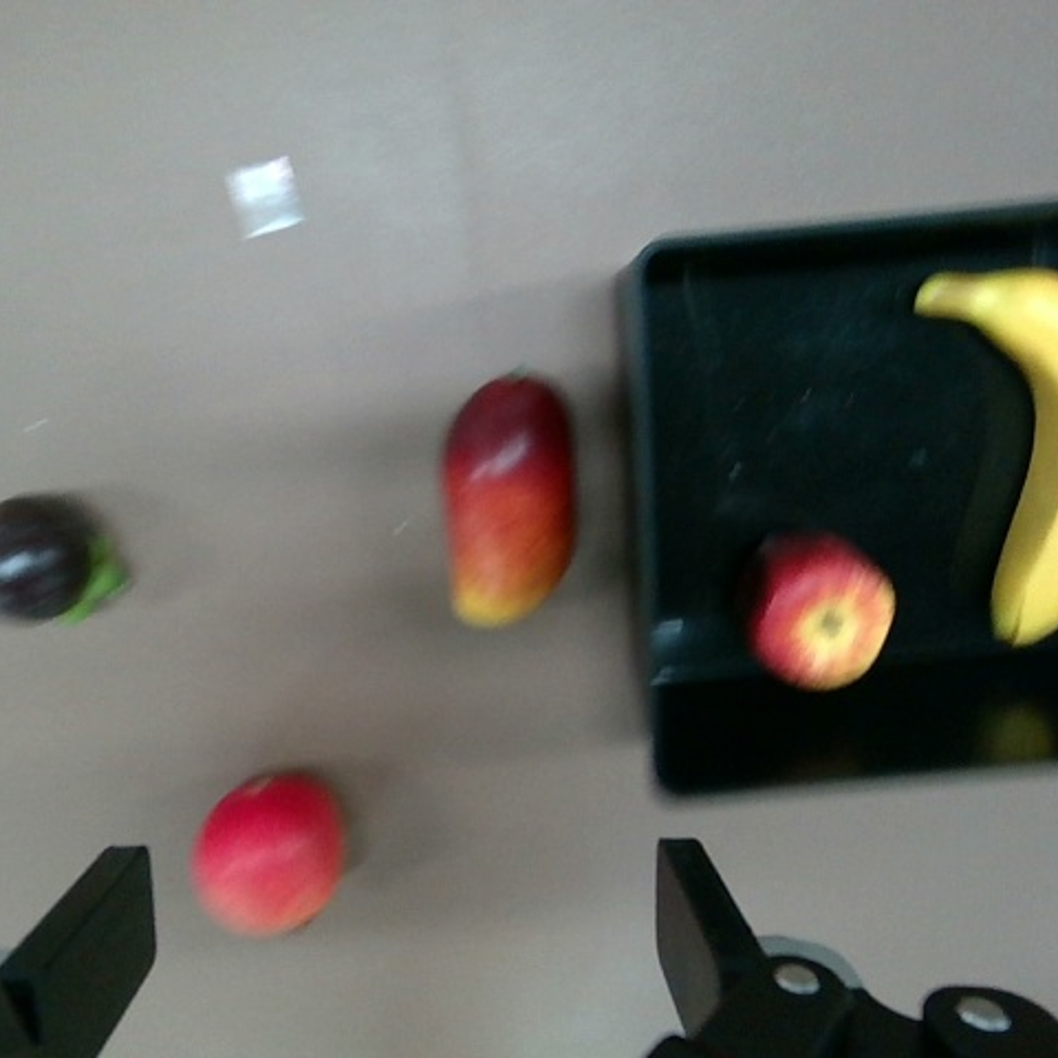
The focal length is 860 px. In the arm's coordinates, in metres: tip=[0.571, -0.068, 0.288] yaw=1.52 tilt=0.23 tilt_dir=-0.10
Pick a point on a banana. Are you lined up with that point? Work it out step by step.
Banana: pixel (1045, 320)
Where the gripper would land: (445, 509)
Error right in the picture ≈ 0.273 m
Error up in the picture ≈ 0.081 m
Picture right, in the arm's axes = (cos(yaw), sin(yaw)) = (cos(1.52), sin(1.52)) = (0.051, 0.999)
Picture up, in the arm's axes = (-sin(yaw), cos(yaw)) = (-0.999, 0.051)
Move = error right × picture right + error up × picture up = 0.273 × (0.051, 0.999) + 0.081 × (-0.999, 0.051) = (-0.067, 0.277) m
Target = tip + move = (0.571, -0.068) + (-0.067, 0.277) = (0.504, 0.209) m
Length of the move = √((-0.067)² + 0.277²) = 0.285 m
Lined up (within 0.02 m)? 0.285 ≥ 0.02, so no
